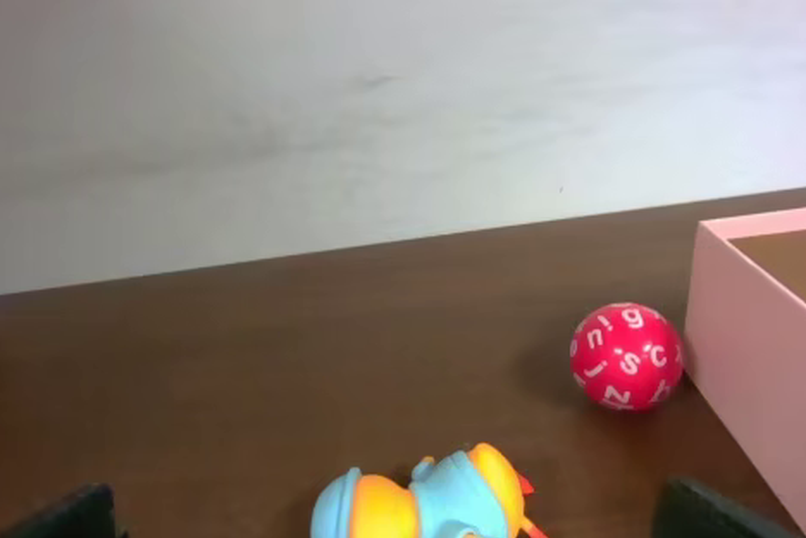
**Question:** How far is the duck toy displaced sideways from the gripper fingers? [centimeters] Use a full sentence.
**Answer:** The side-to-side move that centers the gripper on the duck toy is 2.6 cm right.

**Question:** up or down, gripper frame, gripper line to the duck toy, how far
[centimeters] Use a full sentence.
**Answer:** Measured in the wrist cam image, the duck toy's vertical distance from the end effector's aim line is 12.0 cm down.

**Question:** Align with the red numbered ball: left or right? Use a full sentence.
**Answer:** To bring the tool in line with the red numbered ball, nudge it right.

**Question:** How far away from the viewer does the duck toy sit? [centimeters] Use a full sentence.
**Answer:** The duck toy lies at roughly 24.9 cm from the camera.

